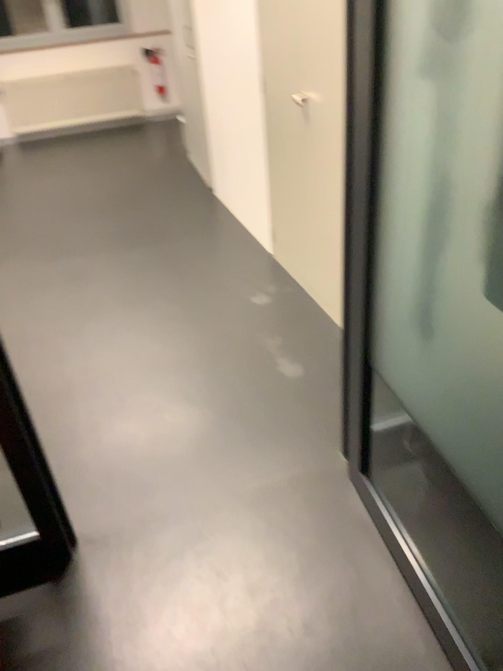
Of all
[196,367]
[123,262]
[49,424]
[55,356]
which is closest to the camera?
[49,424]

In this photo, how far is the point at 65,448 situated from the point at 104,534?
473 mm

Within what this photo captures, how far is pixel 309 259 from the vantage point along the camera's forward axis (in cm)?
292

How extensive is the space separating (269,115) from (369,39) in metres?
1.51

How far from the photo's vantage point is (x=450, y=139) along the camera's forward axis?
1.00 meters

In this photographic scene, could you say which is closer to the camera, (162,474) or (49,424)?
(162,474)

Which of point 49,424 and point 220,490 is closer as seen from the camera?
point 220,490

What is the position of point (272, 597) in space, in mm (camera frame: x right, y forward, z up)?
(60, 1520, -730)

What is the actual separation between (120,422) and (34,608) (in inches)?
30.3

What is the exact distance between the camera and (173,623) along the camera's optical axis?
148cm

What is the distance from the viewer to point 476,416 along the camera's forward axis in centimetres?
104

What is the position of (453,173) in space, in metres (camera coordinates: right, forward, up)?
(0.36, 1.00, 0.28)

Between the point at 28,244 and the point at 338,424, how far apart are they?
2868 mm

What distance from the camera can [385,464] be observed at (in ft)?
6.18

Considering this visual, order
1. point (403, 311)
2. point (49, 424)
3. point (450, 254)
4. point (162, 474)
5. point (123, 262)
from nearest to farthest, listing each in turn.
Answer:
point (450, 254), point (403, 311), point (162, 474), point (49, 424), point (123, 262)

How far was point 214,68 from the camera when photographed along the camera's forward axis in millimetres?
3949

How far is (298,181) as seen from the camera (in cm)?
283

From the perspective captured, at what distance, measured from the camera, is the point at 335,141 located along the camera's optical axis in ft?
7.50

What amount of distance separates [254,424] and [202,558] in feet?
1.96

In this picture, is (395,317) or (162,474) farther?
(162,474)

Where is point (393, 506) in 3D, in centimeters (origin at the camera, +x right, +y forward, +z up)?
(44, 171, -54)

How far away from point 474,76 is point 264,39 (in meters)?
2.34

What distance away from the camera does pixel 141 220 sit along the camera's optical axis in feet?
14.0
